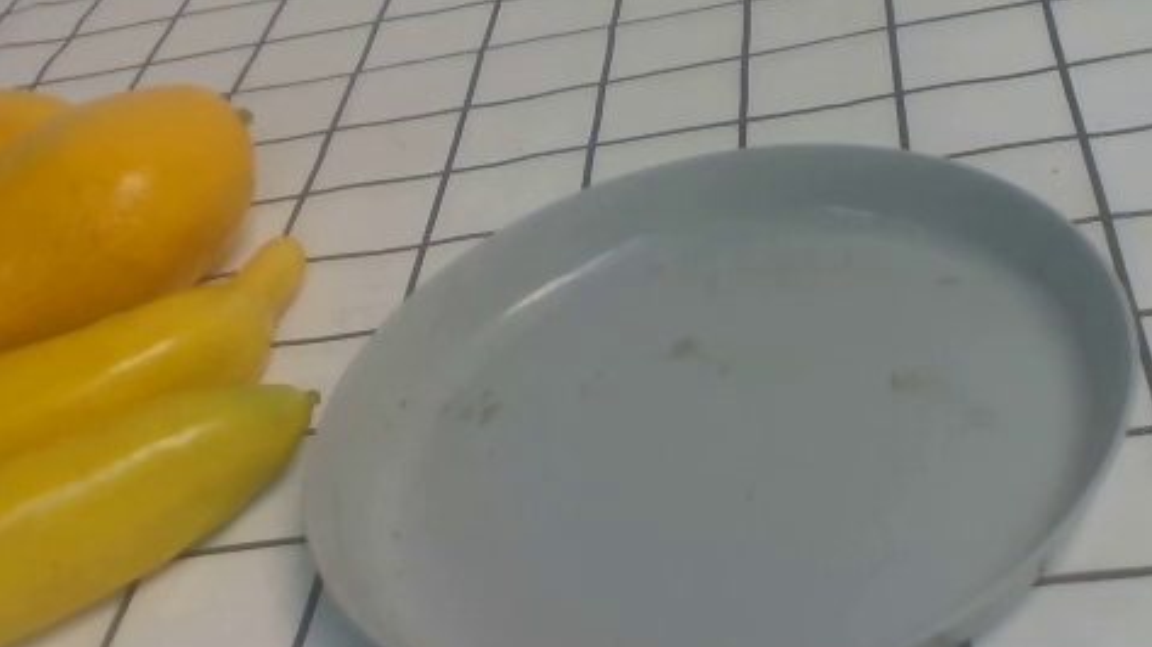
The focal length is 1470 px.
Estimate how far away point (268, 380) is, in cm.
41.4
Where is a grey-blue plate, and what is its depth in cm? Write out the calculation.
Location: (1029, 548)
Endpoints: (308, 527), (1135, 361)
Size in the image = √((1135 − 308)² + (527 − 361)²) = 843 px
Physical size ≈ 19.1 cm
Distance from the camera = focal length × physical size ÷ size in the image = 1470 × 19.1 ÷ 843 = 33.3 cm
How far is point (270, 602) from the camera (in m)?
0.350
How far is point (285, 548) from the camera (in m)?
0.363
